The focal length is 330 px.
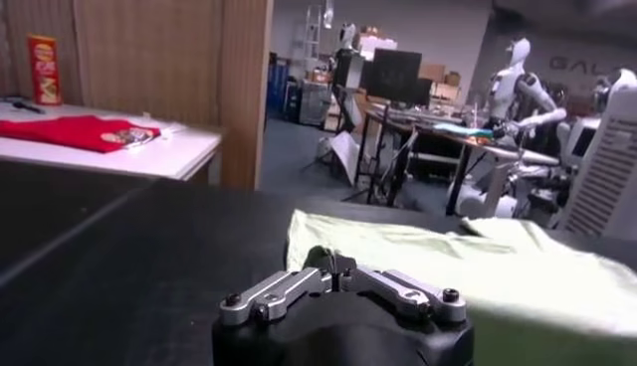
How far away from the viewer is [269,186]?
2963mm

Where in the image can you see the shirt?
[497,274]

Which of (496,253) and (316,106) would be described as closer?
(496,253)

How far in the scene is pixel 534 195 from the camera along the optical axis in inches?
116.93

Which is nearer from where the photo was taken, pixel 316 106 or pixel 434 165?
pixel 434 165

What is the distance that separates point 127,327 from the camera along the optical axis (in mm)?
276

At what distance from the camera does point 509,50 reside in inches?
101.76

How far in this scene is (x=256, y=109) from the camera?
38.91 inches

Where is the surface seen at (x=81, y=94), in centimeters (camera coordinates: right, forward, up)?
(-88.7, 120.7, 33.2)

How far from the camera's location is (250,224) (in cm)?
49.0

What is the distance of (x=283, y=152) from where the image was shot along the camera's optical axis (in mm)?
4158

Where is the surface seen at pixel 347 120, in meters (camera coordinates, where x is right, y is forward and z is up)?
(0.346, 3.946, 0.763)

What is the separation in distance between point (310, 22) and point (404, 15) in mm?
2130

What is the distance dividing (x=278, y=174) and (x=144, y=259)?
2953 mm

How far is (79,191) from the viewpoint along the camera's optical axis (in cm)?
50.1

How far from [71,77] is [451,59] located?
7.947 m

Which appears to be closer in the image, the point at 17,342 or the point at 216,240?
the point at 17,342

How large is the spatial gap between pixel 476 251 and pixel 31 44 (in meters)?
1.353
